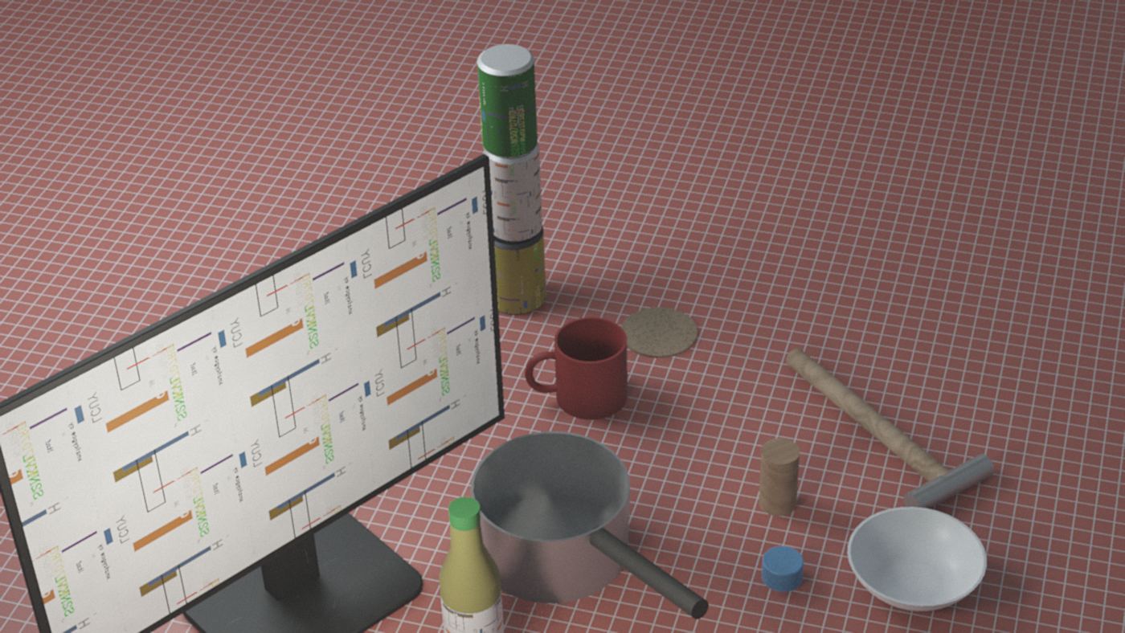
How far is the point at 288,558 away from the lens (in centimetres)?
210.8

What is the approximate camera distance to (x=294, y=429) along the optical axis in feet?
6.58

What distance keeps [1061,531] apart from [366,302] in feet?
2.65

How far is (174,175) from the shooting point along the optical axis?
9.102 ft

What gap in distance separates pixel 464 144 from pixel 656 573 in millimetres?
980

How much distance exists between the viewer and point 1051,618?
2096 millimetres

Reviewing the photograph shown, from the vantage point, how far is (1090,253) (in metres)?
2.58

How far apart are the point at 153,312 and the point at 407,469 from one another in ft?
1.78

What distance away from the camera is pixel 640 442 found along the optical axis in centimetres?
232.5

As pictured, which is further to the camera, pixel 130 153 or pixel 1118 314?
pixel 130 153

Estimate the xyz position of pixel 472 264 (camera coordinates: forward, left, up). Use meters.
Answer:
(2.075, 0.093, 0.054)

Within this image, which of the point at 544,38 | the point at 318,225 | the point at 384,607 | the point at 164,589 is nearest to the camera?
the point at 164,589

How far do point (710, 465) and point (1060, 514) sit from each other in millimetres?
391

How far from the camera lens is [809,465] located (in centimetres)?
228.6

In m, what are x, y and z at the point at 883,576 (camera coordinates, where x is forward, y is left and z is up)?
(2.143, -0.343, -0.278)

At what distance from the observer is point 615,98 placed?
2.90 metres

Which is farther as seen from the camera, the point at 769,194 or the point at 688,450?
the point at 769,194

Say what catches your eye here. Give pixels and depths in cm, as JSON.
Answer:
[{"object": "mug", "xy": [587, 368], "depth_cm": 230.7}, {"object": "cylinder", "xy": [779, 476], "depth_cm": 218.7}]
